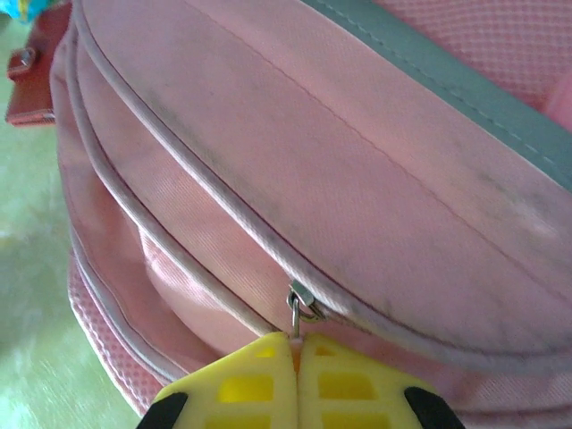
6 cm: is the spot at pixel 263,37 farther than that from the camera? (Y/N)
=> Y.
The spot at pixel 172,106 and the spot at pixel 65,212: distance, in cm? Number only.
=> 20.6
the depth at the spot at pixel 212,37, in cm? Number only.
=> 11.3
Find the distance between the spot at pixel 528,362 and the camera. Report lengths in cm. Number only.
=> 8.3
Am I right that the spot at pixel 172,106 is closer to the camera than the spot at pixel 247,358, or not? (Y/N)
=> N.
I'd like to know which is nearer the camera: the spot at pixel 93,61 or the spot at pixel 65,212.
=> spot at pixel 93,61
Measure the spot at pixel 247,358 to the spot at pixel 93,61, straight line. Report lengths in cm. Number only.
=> 11.0
